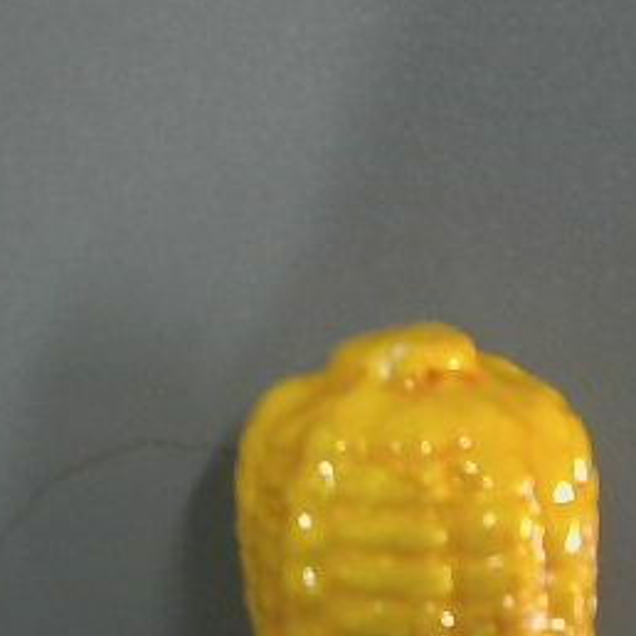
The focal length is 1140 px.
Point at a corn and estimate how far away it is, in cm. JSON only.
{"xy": [415, 479], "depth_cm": 12.4}
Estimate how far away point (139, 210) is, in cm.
15.6
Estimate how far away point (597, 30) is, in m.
0.15
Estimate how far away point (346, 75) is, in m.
0.15
